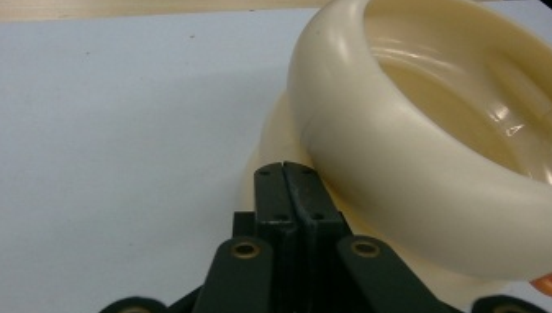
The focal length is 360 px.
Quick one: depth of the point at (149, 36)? 222 millimetres
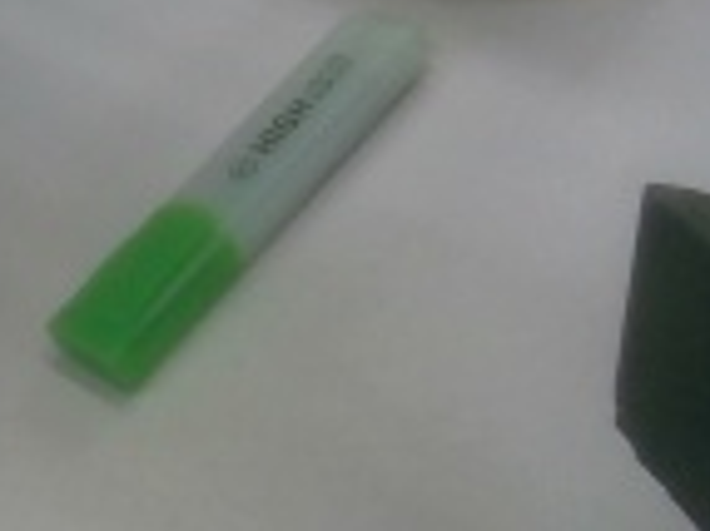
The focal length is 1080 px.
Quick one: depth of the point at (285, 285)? 239 millimetres
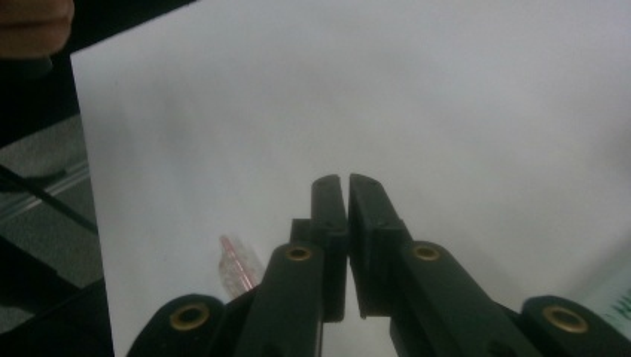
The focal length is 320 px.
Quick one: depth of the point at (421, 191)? 172 millimetres
